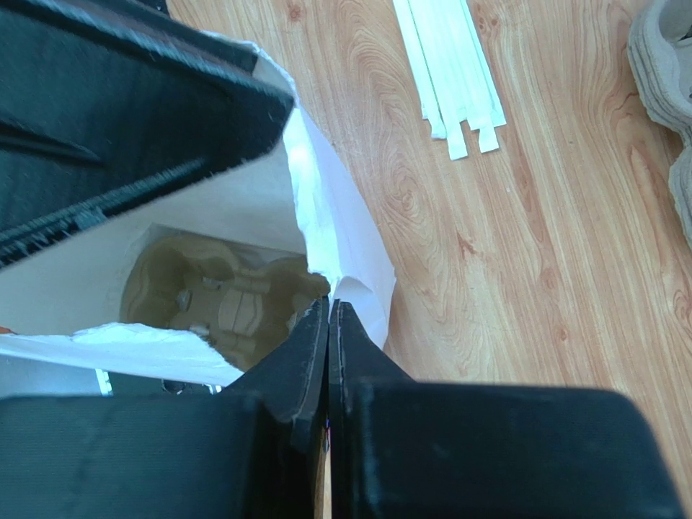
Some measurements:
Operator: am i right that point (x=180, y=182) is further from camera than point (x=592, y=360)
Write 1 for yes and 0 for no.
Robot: 0
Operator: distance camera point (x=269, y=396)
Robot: ~76 millimeters
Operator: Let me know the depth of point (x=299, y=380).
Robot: ~84 millimeters
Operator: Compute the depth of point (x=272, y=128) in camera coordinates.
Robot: ~89 millimeters
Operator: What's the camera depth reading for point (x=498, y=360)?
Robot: ~410 millimeters
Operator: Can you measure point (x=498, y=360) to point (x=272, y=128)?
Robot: ~371 millimeters
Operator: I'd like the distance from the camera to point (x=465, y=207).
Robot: ~411 millimeters
